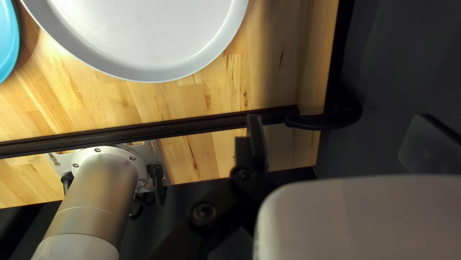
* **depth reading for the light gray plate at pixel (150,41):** 13.0 inches
